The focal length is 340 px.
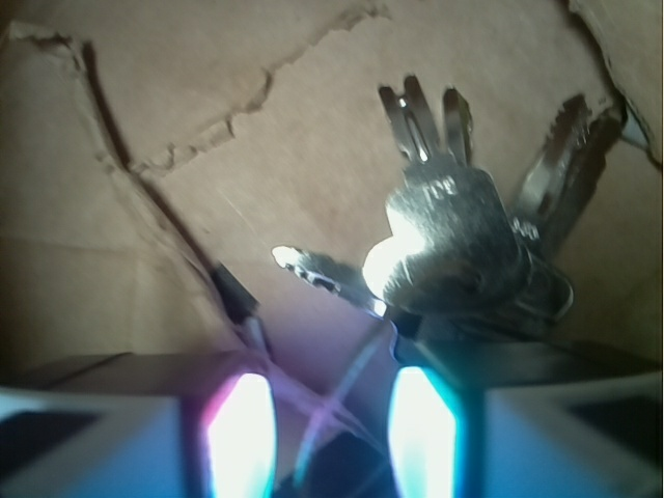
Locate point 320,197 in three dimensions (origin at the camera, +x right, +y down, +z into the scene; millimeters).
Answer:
(1, -13, 80)

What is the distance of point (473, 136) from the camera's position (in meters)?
0.075

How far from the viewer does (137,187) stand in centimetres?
8.0

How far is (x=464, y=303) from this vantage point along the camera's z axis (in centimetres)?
7.3

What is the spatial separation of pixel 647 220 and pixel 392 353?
6.6 centimetres

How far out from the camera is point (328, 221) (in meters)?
0.080

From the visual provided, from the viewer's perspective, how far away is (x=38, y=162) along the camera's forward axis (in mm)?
87

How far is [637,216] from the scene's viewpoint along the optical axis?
0.070 metres

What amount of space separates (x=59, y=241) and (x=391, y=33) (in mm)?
98

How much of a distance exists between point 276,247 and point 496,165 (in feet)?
0.175

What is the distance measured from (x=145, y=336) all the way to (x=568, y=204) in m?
0.102

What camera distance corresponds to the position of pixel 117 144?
0.277ft

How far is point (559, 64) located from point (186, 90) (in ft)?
0.287

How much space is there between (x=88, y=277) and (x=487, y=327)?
9.7 cm

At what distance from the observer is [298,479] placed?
7.8 cm

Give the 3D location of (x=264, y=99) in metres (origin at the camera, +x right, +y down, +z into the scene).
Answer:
(-0.013, -0.037, 0.081)

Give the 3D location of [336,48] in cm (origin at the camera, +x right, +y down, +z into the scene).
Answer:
(0.5, -4.8, 7.8)

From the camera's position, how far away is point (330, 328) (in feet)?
0.264
